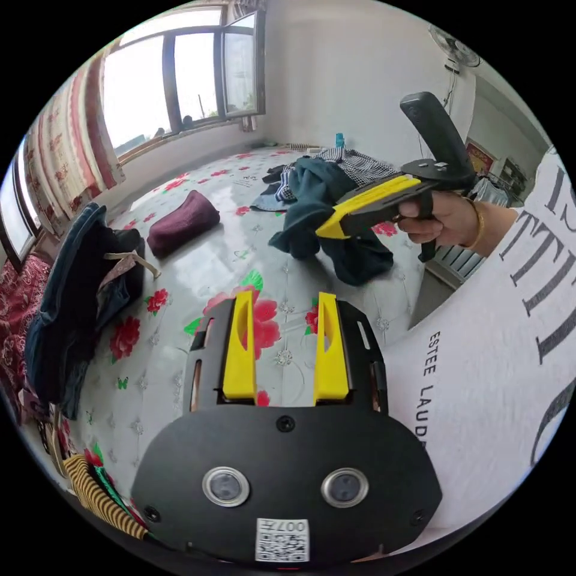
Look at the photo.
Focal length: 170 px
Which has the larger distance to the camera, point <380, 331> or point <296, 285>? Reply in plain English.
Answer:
Point <296, 285> sits farther back.
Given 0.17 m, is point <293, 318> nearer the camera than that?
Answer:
No
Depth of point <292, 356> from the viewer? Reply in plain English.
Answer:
Estimated at 0.343 m.
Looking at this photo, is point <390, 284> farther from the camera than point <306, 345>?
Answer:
Yes
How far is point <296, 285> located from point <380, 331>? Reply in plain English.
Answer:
Roughly 0.242 m.
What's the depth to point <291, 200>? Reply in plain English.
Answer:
It's about 0.673 m away.
